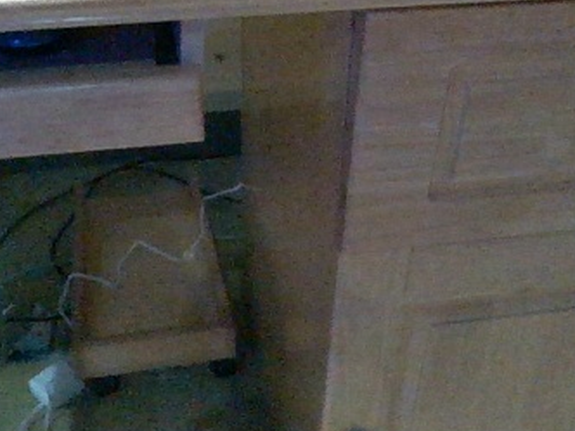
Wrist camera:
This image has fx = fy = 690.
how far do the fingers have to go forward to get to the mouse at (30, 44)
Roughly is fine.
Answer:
about 13 in
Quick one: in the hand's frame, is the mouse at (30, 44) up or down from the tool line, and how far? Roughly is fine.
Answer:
down by 3 in
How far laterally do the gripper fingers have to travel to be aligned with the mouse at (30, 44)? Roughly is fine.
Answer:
left by 5 in
